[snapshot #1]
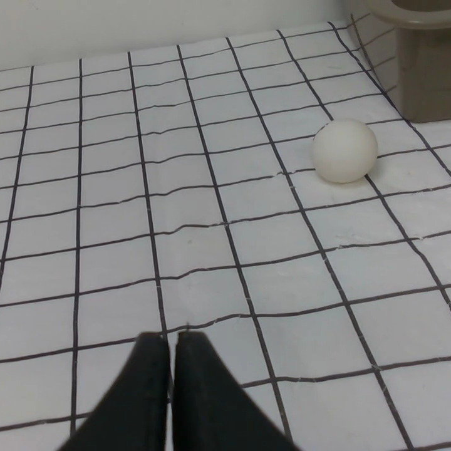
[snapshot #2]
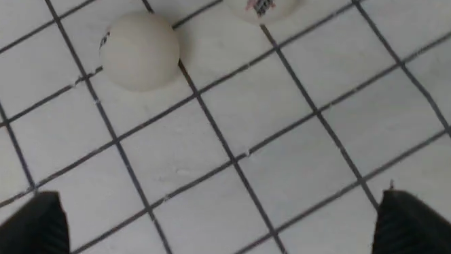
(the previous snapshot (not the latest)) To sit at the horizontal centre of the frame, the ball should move left.
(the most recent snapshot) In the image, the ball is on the left.
